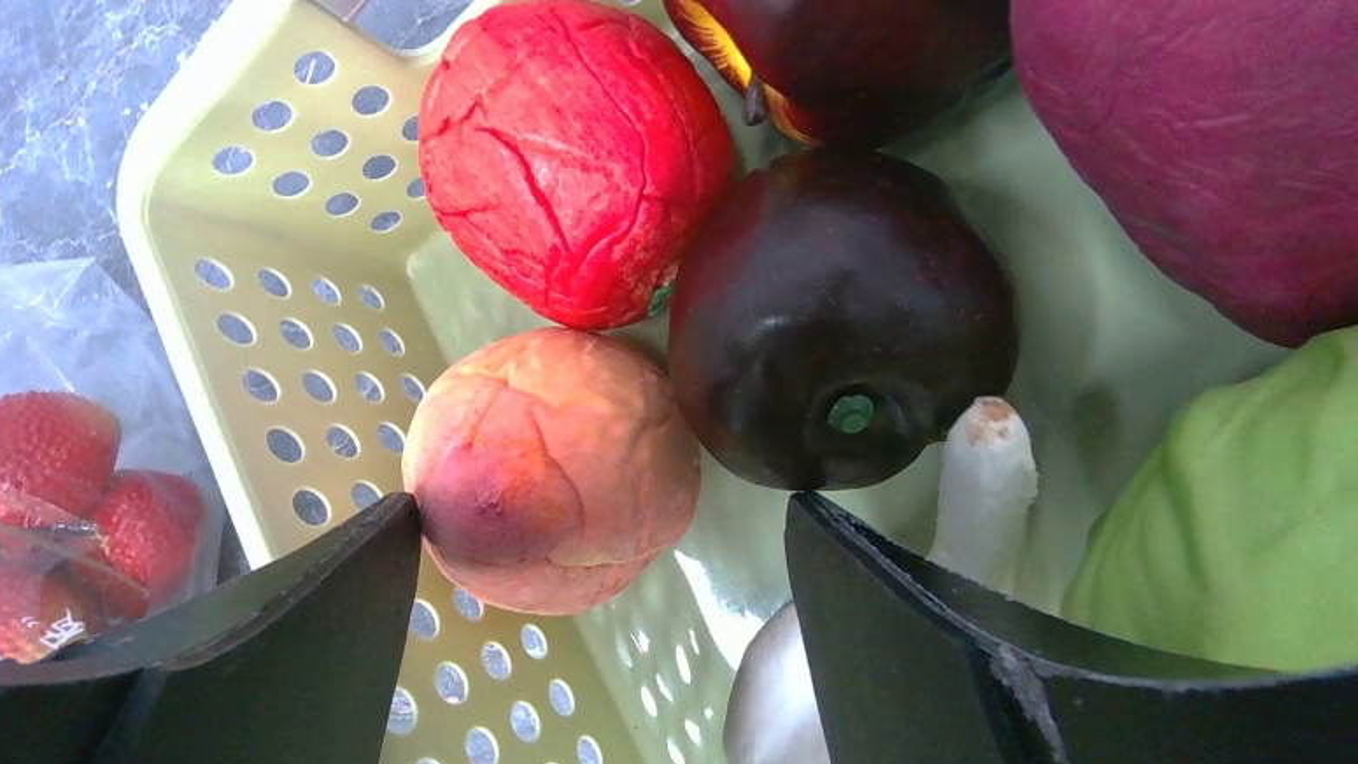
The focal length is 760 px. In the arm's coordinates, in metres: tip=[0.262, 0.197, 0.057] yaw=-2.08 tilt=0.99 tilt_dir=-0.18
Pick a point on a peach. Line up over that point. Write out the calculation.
Peach: at (551, 454)
Where the gripper would land: (603, 508)
Gap right in the picture ≈ -0.001 m
Gap up in the picture ≈ 0.011 m
Picture right, in the arm's axes = (cos(yaw), sin(yaw)) = (cos(-2.08), sin(-2.08)) = (-0.487, -0.873)
Picture up, in the arm's axes = (-sin(yaw), cos(yaw)) = (0.873, -0.487)
Move = gap right × picture right + gap up × picture up = -0.001 × (-0.487, -0.873) + 0.011 × (0.873, -0.487) = (0.010, -0.004) m
New position = tip + move = (0.262, 0.197) + (0.010, -0.004) = (0.272, 0.193) m
Distance to move = √(0.010² + (-0.004)²) = 0.011 m
Lined up to begin with (within 0.02 m)? 0.011 < 0.02, so yes
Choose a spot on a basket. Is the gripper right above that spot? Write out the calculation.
Basket: at (318, 297)
Where the gripper would land: (603, 508)
Gap right in the picture ≈ -0.085 m
Gap up in the picture ≈ 0.050 m
Picture right, in the arm's axes = (cos(yaw), sin(yaw)) = (cos(-2.08), sin(-2.08)) = (-0.487, -0.873)
Picture up, in the arm's axes = (-sin(yaw), cos(yaw)) = (0.873, -0.487)
Move = gap right × picture right + gap up × picture up = -0.085 × (-0.487, -0.873) + 0.050 × (0.873, -0.487) = (0.085, 0.050) m
New position = tip + move = (0.262, 0.197) + (0.085, 0.050) = (0.347, 0.247) m
Distance to move = √(0.085² + 0.050²) = 0.099 m
Lined up (within 0.02 m)? 0.099 ≥ 0.02, so no
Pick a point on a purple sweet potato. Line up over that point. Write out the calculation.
Purple sweet potato: at (1190, 95)
Where the gripper would land: (603, 508)
Gap right in the picture ≈ 0.090 m
Gap up in the picture ≈ 0.052 m
Picture right, in the arm's axes = (cos(yaw), sin(yaw)) = (cos(-2.08), sin(-2.08)) = (-0.487, -0.873)
Picture up, in the arm's axes = (-sin(yaw), cos(yaw)) = (0.873, -0.487)
Move = gap right × picture right + gap up × picture up = 0.090 × (-0.487, -0.873) + 0.052 × (0.873, -0.487) = (0.002, -0.104) m
New position = tip + move = (0.262, 0.197) + (0.002, -0.104) = (0.264, 0.093) m
Distance to move = √(0.002² + (-0.104)²) = 0.104 m
Lined up to begin with (within 0.02 m)? 0.104 ≥ 0.02, so no
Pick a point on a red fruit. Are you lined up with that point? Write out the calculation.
Red fruit: at (34, 445)
Where the gripper would land: (603, 508)
Gap right in the picture ≈ -0.169 m
Gap up in the picture ≈ 0.012 m
Picture right, in the arm's axes = (cos(yaw), sin(yaw)) = (cos(-2.08), sin(-2.08)) = (-0.487, -0.873)
Picture up, in the arm's axes = (-sin(yaw), cos(yaw)) = (0.873, -0.487)
Move = gap right × picture right + gap up × picture up = -0.169 × (-0.487, -0.873) + 0.012 × (0.873, -0.487) = (0.093, 0.142) m
New position = tip + move = (0.262, 0.197) + (0.093, 0.142) = (0.355, 0.339) m
Distance to move = √(0.093² + 0.142²) = 0.170 m
Lined up (within 0.02 m)? 0.170 ≥ 0.02, so no
